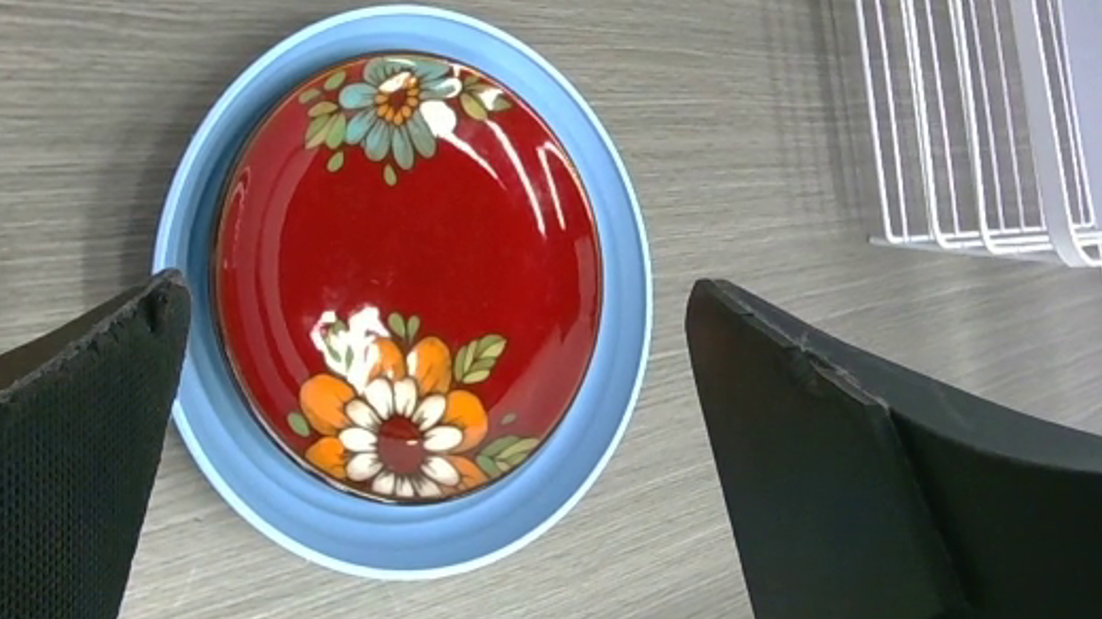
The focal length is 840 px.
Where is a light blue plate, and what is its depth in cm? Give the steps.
Pixel: (346, 533)
Edges: (366, 8), (444, 573)
Span in pixels = √((444 - 366)² + (573 - 8)²) = 570 px
Actual span ≈ 19.3 cm
Depth = focal length · actual span / span in pixels = 840 · 19.3 / 570 = 28.4 cm
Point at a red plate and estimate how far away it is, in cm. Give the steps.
Pixel: (407, 285)
Edges: (407, 56), (407, 501)
Span in pixels = 501 - 56 = 445 px
Actual span ≈ 15.4 cm
Depth = focal length · actual span / span in pixels = 840 · 15.4 / 445 = 29.1 cm
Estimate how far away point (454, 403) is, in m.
0.301
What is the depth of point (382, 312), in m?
0.292
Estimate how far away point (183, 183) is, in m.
0.246
